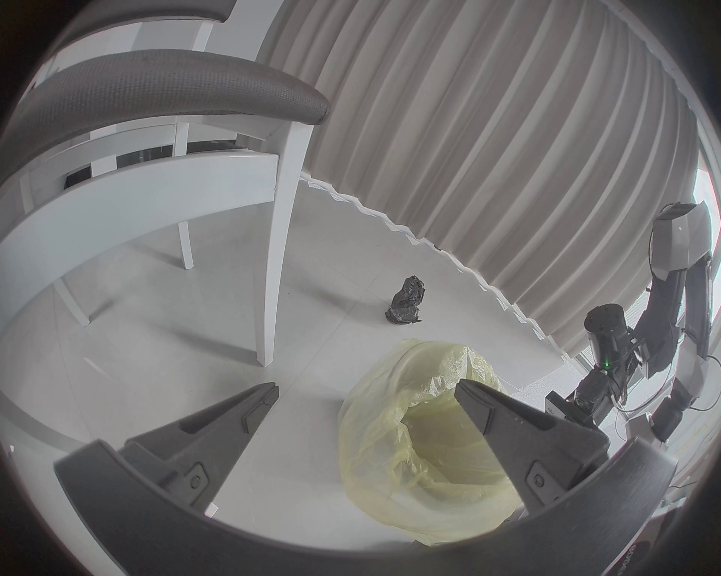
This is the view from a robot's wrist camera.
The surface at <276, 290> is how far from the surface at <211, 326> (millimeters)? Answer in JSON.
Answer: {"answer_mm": 288}
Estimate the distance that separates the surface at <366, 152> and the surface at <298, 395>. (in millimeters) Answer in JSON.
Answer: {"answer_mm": 1277}
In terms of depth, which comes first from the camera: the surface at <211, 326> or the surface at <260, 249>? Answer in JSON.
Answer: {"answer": "surface at <260, 249>"}
